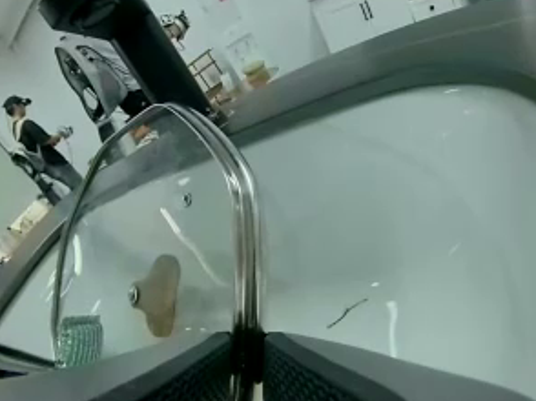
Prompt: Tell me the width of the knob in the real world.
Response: About 39 millimetres across.

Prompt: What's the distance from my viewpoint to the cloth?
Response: Looks like 188 millimetres.

